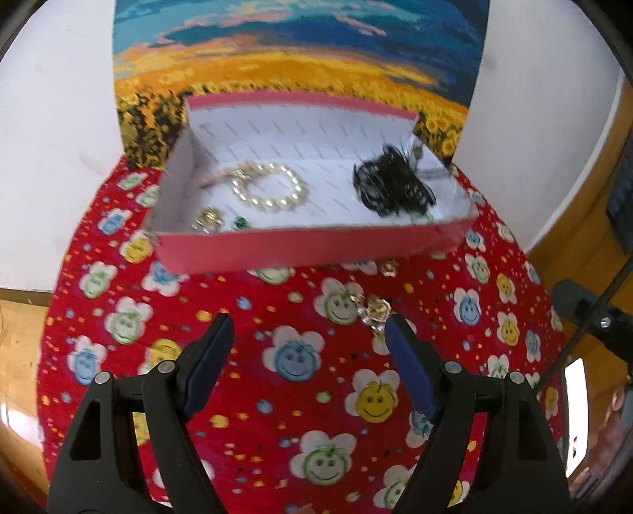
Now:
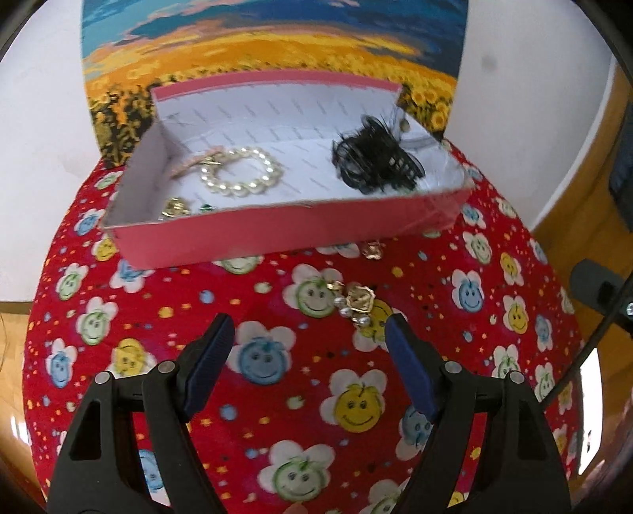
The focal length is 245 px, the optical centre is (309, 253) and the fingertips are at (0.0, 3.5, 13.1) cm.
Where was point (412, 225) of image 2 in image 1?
[422, 247]
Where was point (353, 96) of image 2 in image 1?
[374, 122]
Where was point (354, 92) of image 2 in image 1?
[376, 119]
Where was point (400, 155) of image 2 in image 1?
[415, 183]
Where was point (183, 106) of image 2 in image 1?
[215, 118]
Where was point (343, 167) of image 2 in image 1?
[364, 191]
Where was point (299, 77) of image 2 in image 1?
[327, 101]
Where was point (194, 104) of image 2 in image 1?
[226, 117]
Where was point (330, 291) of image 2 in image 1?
[353, 302]
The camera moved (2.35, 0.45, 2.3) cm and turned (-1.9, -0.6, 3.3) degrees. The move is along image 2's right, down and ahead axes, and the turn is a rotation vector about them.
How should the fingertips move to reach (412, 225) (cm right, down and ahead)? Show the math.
Same point in image 1: (422, 247)
Lens distortion: too large to triangulate
Depth by eye ≈ 18.0 cm
Right of the camera ≈ 8.1 cm
Down from the camera ≈ -2.2 cm
From the fingertips = (right, down, depth) − fingertips = (8.1, -2.2, 18.0) − (0.0, 3.5, 13.1) = (8.1, -5.7, 4.9) cm
Between the fingers? no
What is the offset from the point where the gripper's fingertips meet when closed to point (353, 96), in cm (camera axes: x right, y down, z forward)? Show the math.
Same point in image 1: (374, 122)
Lens distortion: too large to triangulate
Depth by eye ≈ 23.5 cm
Right of the camera ≈ 5.1 cm
Down from the camera ≈ -18.0 cm
From the fingertips = (right, down, depth) − fingertips = (5.1, -18.0, 23.5) − (0.0, 3.5, 13.1) = (5.1, -21.5, 10.4) cm
Between the fingers? no
